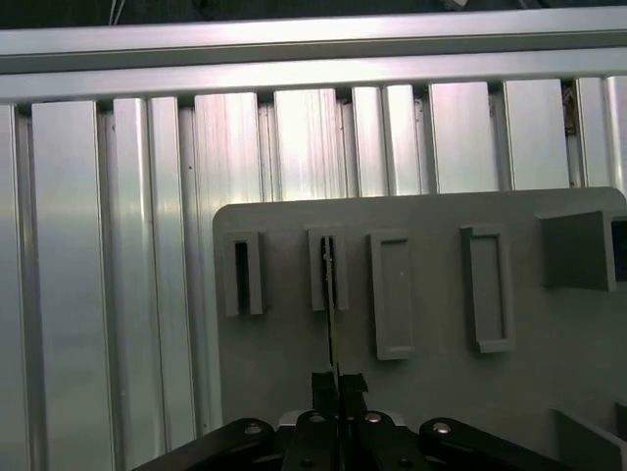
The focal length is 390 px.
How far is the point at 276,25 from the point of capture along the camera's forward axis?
19.5 cm

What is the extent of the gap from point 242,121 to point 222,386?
0.424 ft

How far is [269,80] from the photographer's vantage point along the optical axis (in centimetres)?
19.6

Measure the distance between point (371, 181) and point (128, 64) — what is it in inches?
5.33

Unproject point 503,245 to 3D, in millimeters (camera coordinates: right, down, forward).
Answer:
(88, 2, 179)

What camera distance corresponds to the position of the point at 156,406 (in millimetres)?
188

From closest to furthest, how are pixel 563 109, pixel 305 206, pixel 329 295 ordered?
1. pixel 329 295
2. pixel 305 206
3. pixel 563 109

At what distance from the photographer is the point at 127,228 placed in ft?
0.627

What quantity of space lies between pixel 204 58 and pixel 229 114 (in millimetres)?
32

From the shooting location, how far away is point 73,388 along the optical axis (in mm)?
186

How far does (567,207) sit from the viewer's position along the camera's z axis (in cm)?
19.2

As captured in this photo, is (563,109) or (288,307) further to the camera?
(563,109)

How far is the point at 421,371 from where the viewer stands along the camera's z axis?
0.607ft

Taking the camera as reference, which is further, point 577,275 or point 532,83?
point 532,83

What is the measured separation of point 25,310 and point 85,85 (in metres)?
0.114

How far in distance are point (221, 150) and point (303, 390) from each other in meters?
0.123

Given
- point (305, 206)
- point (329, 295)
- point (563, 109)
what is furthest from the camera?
point (563, 109)

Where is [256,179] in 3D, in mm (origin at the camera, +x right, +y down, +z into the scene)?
(-28, -31, 194)

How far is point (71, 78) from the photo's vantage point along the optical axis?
0.191 metres

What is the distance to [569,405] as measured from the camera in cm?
18.7

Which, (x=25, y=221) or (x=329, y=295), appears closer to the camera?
(x=329, y=295)

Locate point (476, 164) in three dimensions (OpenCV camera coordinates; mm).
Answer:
(84, -39, 198)

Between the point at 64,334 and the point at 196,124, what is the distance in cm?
12.2
